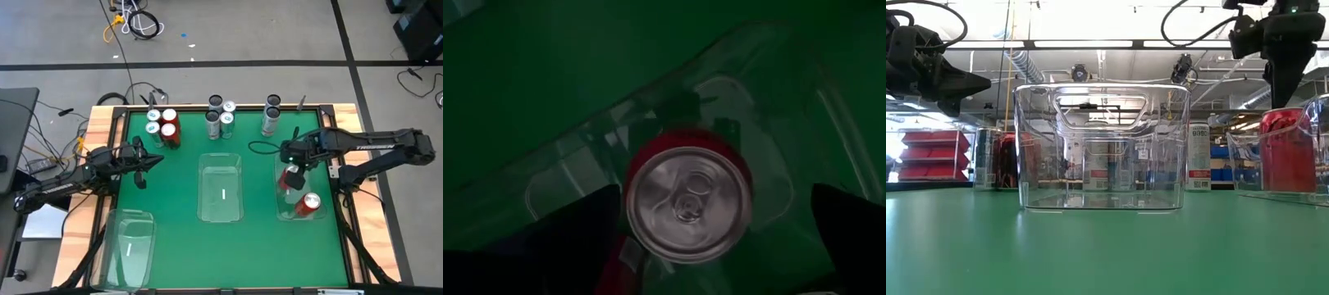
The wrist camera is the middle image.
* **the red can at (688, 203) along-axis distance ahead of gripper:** 2.0 cm
